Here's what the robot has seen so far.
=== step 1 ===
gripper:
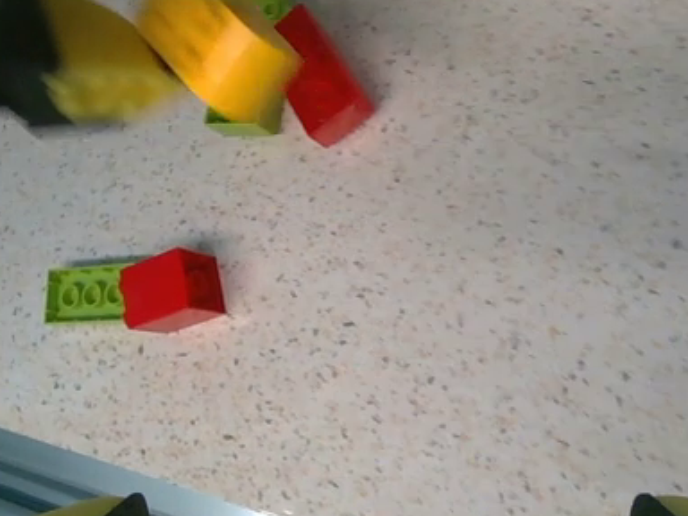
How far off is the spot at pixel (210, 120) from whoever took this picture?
Approximately 36.0 cm
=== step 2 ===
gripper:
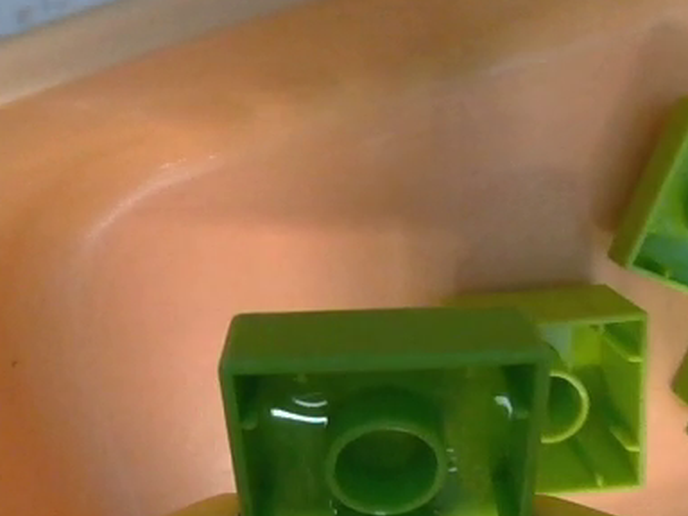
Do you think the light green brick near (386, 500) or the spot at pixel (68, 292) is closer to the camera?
The light green brick near (386, 500)
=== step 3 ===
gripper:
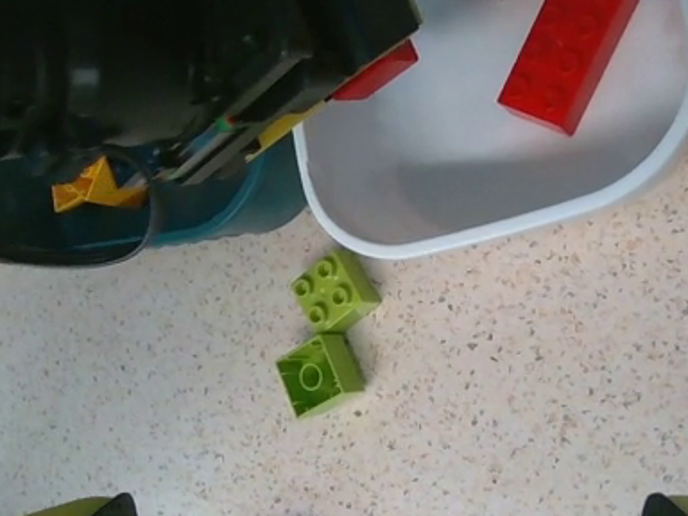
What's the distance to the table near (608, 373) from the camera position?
Approximately 28.7 cm
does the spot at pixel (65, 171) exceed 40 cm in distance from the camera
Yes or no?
No
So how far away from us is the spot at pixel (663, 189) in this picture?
Approximately 28.1 cm
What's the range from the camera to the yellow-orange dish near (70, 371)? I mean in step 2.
Approximately 13.4 cm
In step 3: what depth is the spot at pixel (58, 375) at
Approximately 48.6 cm
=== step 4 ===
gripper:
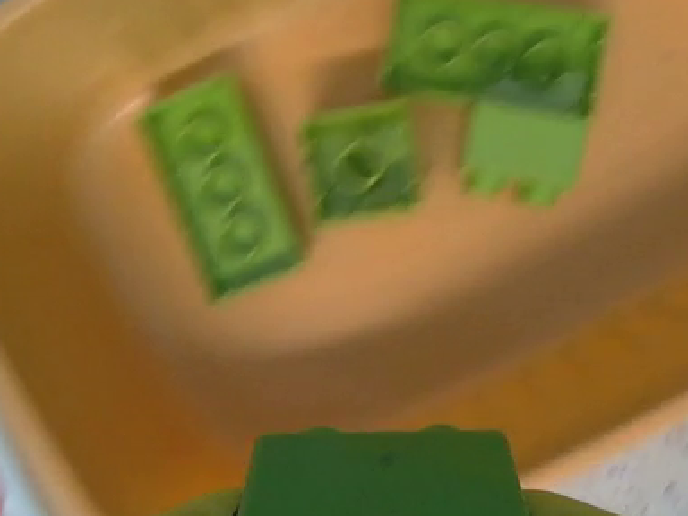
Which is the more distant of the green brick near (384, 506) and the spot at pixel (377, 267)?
The spot at pixel (377, 267)
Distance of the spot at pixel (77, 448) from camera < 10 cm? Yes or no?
No
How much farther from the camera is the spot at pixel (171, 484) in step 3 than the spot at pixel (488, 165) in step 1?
10.1 cm
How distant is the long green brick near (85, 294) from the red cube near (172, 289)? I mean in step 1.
Approximately 7.8 cm
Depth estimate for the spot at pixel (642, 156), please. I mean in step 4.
Approximately 21.6 cm
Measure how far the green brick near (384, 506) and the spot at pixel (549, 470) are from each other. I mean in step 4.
Approximately 10.5 cm
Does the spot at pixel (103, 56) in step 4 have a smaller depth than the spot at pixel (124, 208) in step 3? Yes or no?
Yes
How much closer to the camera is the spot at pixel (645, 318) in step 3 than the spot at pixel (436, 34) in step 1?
5.9 cm
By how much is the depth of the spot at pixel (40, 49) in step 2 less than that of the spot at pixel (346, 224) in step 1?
28.0 cm
